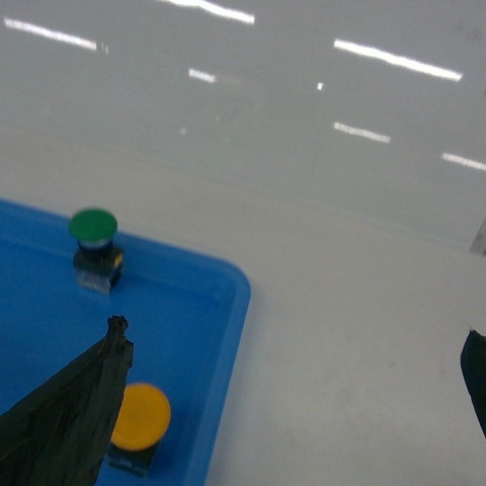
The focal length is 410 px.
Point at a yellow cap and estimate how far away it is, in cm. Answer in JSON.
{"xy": [144, 415], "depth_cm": 23.7}
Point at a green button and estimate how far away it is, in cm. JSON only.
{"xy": [92, 223], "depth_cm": 32.9}
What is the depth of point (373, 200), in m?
0.538
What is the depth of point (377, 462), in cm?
32.3
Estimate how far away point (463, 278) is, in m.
0.496
